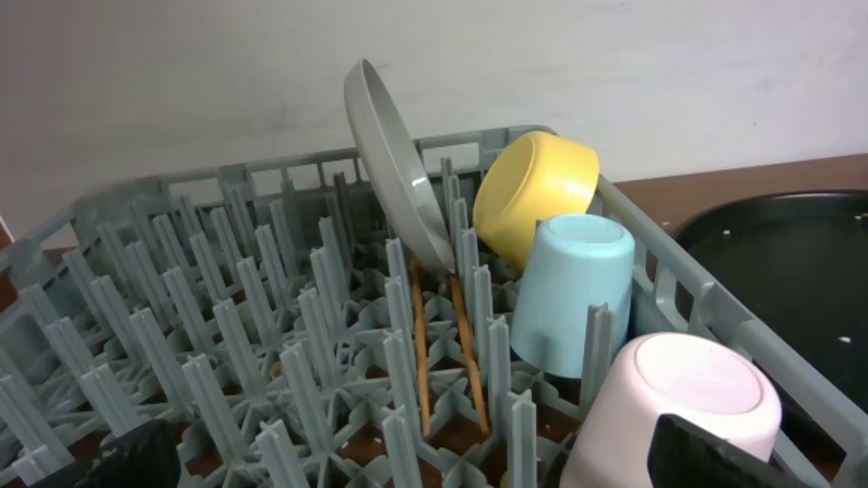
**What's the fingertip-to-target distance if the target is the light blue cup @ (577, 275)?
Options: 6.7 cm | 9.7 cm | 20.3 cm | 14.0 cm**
20.3 cm

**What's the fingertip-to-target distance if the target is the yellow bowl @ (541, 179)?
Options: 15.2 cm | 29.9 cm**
29.9 cm

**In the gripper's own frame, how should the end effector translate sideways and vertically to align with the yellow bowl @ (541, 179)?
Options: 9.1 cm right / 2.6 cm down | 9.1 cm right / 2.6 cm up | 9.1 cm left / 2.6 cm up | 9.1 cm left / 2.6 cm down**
9.1 cm right / 2.6 cm down

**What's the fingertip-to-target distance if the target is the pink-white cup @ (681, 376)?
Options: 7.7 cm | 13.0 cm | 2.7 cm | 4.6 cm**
13.0 cm

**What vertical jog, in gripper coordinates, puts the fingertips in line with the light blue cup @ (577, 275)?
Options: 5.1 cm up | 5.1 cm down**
5.1 cm down

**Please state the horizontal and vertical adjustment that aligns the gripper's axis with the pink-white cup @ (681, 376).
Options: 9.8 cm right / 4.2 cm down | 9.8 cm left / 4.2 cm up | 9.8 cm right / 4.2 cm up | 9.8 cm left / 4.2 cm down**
9.8 cm right / 4.2 cm down

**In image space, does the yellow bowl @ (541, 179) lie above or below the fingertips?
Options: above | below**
above

